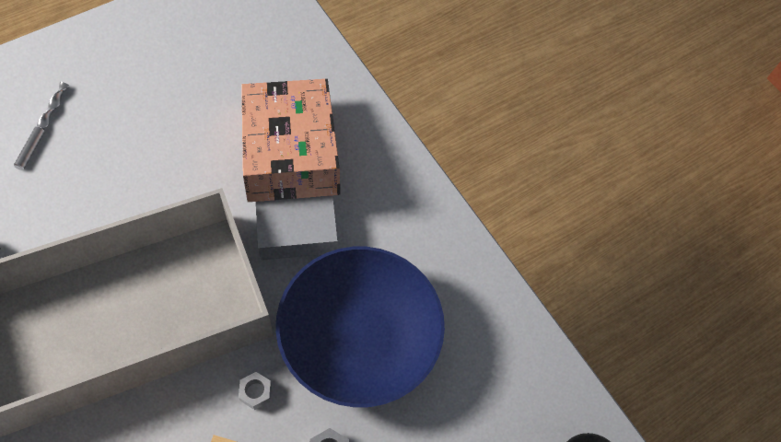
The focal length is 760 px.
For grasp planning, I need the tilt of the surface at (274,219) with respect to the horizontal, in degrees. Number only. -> 0
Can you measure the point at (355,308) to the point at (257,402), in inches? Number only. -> 5
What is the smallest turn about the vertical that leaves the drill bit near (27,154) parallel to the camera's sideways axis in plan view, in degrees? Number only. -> 76
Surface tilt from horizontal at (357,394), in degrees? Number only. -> 49
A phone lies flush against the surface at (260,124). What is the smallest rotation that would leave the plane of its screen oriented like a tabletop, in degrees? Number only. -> 14
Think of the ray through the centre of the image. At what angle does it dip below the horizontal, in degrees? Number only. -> 63
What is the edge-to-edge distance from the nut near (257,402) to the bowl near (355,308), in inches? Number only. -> 1
